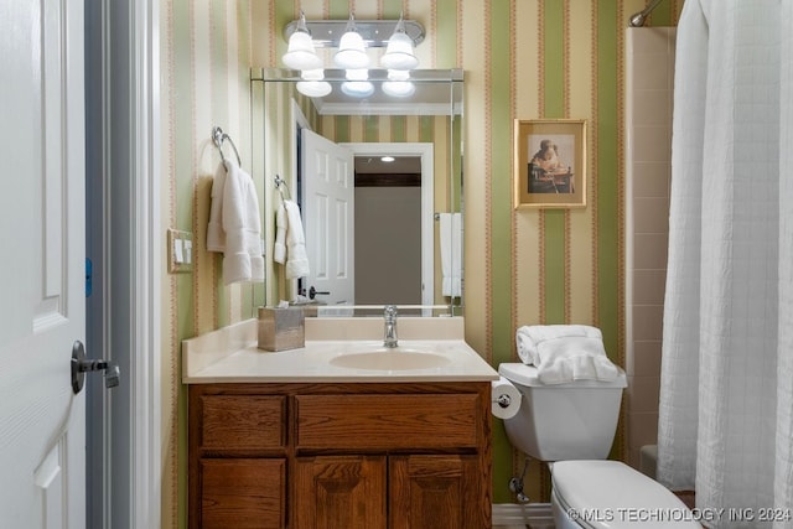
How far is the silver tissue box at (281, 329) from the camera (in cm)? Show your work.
Edge pixels: (257, 329), (305, 329)
Physical size: about 17.1 cm
Apparent size = 305 - 257 = 48 px
Focal length: about 470 px
Depth = focal length * physical size / apparent size = 470 * 17.1 / 48 = 167.4 cm
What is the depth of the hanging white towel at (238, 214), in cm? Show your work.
Edge pixels: (227, 159), (236, 283)
Physical size: about 38.2 cm
Apparent size = sqrt((236 - 227)^2 + (283 - 159)^2) = 124 px
Depth = focal length * physical size / apparent size = 470 * 38.2 / 124 = 144.8 cm
